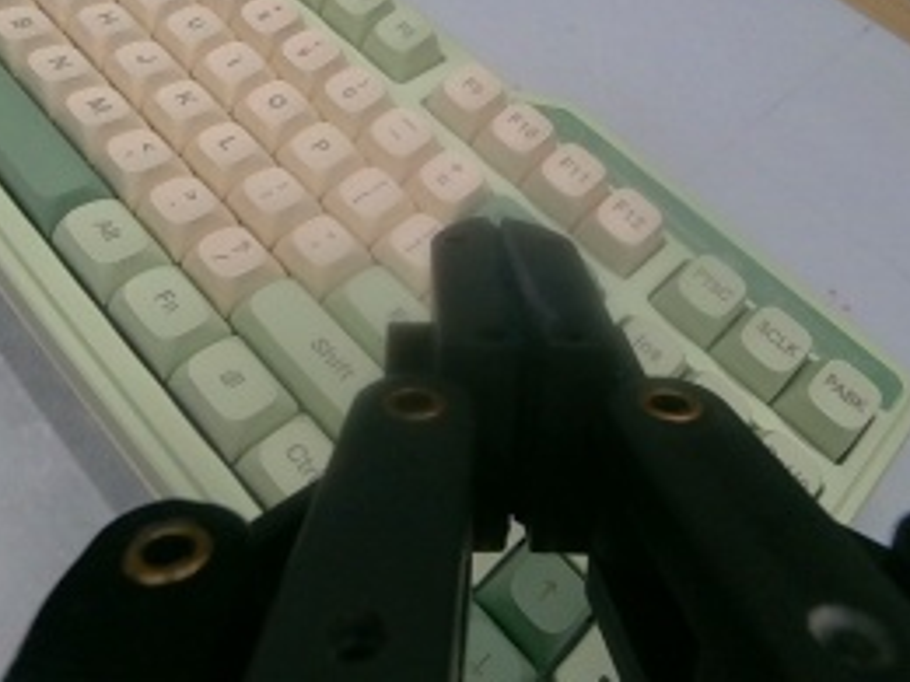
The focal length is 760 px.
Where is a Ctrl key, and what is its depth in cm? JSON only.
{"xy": [281, 463], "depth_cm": 14.7}
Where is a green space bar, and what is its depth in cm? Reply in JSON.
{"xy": [29, 155], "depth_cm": 18.0}
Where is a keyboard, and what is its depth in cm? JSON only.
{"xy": [201, 131], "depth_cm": 19.6}
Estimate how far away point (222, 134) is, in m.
0.193
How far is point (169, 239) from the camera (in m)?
0.175
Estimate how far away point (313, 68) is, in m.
0.209
